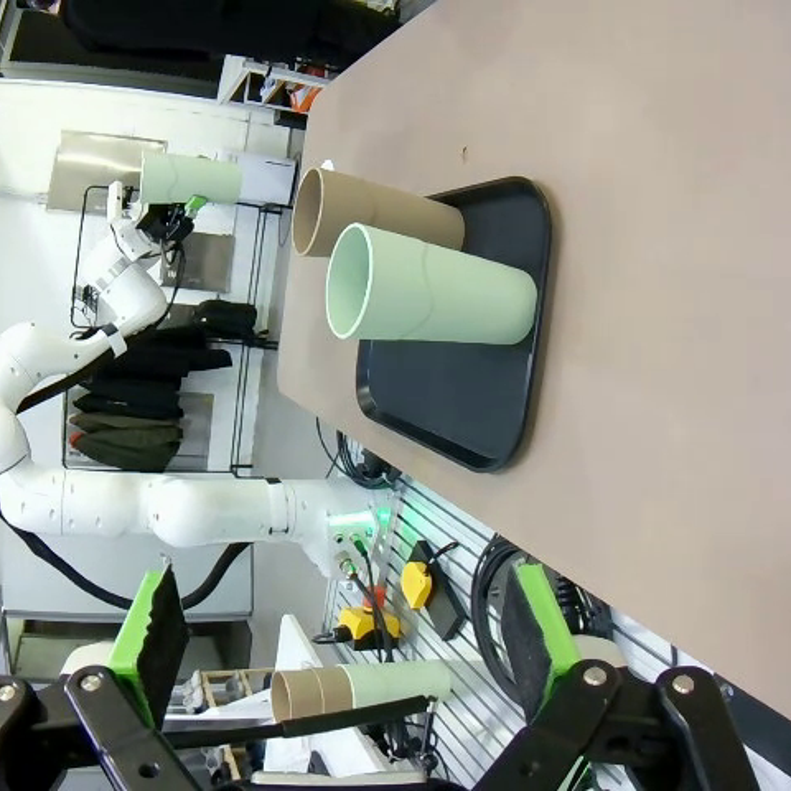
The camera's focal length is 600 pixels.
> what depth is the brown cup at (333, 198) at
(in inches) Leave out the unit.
20.0
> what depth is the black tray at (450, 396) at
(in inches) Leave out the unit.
23.4
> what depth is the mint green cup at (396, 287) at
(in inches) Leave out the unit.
16.1
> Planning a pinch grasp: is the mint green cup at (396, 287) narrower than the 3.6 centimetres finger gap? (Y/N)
N.
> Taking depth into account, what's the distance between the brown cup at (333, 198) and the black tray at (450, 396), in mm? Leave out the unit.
226
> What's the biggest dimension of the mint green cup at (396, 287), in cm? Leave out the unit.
17.3
